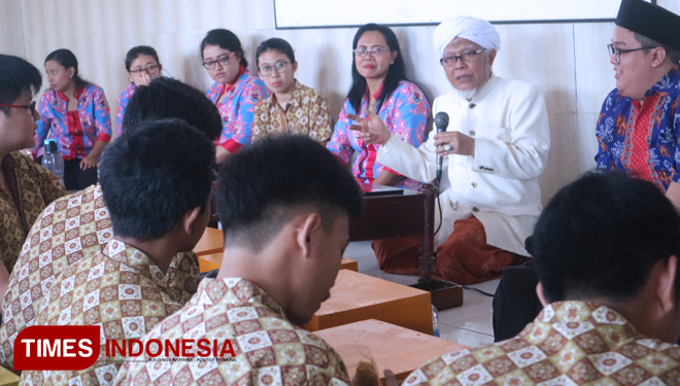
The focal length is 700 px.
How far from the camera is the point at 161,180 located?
1.36 m

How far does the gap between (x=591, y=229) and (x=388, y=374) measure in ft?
1.56

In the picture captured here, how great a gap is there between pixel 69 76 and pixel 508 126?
13.1ft

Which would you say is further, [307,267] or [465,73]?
[465,73]

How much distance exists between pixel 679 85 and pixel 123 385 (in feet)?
6.75

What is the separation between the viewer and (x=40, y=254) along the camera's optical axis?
1.67m

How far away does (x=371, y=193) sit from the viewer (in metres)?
3.09

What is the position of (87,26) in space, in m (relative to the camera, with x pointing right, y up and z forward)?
(-2.45, 1.62, 6.77)

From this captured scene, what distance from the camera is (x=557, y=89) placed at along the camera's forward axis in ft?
11.9

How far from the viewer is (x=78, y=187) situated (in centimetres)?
572

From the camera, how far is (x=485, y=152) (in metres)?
3.30

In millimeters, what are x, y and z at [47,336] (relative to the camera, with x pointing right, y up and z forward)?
(-543, -266, 1298)

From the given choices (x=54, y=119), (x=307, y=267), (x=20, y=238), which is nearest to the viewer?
(x=307, y=267)

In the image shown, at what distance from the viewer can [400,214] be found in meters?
3.14

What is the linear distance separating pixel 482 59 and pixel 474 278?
3.57ft

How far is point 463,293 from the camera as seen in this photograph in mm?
3242

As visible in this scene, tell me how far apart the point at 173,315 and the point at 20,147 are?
154cm

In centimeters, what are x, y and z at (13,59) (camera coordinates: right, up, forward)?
(-104, 43, 222)

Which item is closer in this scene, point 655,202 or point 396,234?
point 655,202

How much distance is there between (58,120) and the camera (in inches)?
233

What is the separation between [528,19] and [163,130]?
2.78 meters

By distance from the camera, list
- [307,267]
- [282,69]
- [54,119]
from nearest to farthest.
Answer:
[307,267] → [282,69] → [54,119]

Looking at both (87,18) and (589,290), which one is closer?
(589,290)
